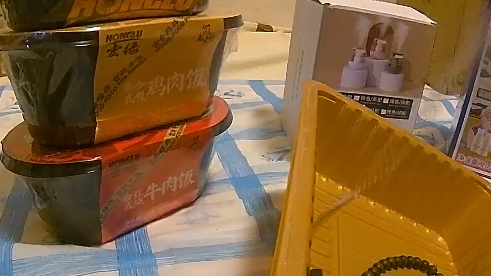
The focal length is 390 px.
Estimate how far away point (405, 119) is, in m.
0.438
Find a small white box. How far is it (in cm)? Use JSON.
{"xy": [369, 50], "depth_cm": 38.7}
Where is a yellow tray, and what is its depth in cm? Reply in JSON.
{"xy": [369, 194], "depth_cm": 34.6}
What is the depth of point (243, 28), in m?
1.102
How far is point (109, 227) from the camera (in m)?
0.279
